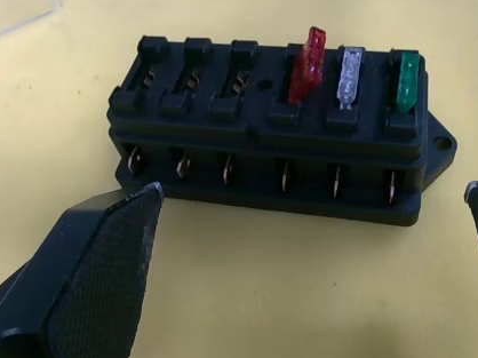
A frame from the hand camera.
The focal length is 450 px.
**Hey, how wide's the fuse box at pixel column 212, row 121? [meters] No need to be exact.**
0.05 meters

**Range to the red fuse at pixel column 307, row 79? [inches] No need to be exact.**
5 inches

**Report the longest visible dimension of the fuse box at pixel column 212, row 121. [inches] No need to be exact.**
4 inches

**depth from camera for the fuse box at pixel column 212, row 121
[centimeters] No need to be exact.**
13 centimeters

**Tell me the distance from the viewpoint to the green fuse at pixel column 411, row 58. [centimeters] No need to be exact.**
13 centimeters

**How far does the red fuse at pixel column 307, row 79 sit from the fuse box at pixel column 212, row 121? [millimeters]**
29 millimeters

